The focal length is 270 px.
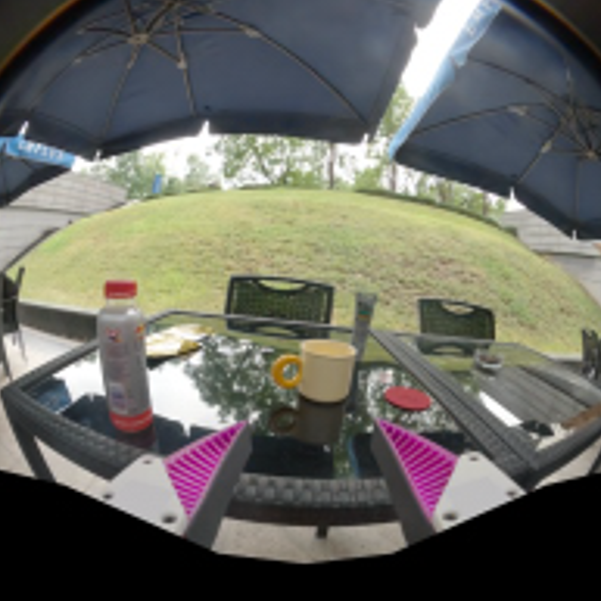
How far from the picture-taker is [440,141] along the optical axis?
1.621 metres

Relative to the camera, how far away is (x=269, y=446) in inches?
10.98

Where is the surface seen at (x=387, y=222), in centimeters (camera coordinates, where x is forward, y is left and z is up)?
(456.7, -154.5, 140.9)

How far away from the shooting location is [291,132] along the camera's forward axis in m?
1.694

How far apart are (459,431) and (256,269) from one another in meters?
3.451

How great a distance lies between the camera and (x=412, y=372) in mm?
562

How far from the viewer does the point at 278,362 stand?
394mm

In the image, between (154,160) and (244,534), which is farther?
(154,160)

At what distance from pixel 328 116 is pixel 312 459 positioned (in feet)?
6.825

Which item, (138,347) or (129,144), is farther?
(129,144)

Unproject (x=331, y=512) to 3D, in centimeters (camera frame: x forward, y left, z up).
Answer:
(18.4, -2.7, -18.5)

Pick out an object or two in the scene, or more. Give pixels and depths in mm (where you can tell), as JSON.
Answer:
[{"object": "clear bottle", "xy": [123, 356]}, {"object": "cream mug", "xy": [325, 372], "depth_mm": 387}, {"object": "green lawn", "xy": [331, 250], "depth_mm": 3991}, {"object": "glass table", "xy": [144, 437]}]

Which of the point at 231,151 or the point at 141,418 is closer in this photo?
the point at 141,418

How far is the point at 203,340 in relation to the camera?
643mm

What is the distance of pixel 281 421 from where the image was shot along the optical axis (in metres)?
0.337

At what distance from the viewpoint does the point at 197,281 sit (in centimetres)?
340.5

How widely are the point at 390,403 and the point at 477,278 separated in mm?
4507

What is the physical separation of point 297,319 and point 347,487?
0.946m
